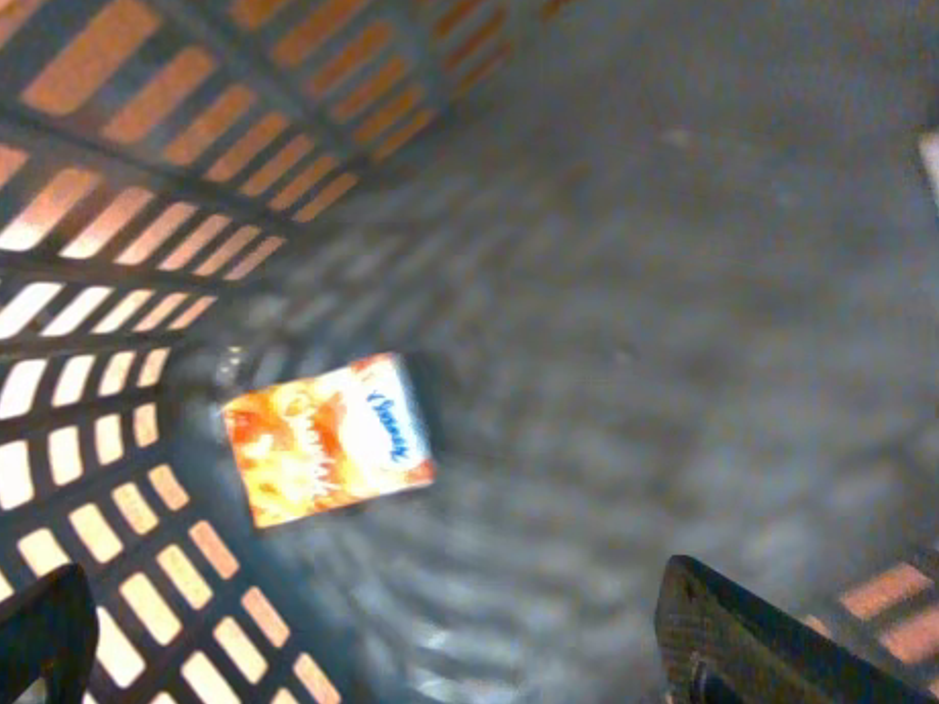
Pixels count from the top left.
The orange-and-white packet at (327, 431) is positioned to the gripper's left.
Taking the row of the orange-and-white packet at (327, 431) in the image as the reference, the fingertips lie below it.
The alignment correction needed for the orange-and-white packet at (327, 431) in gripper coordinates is 21 mm left and 69 mm down.
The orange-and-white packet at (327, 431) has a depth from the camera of 264 mm.
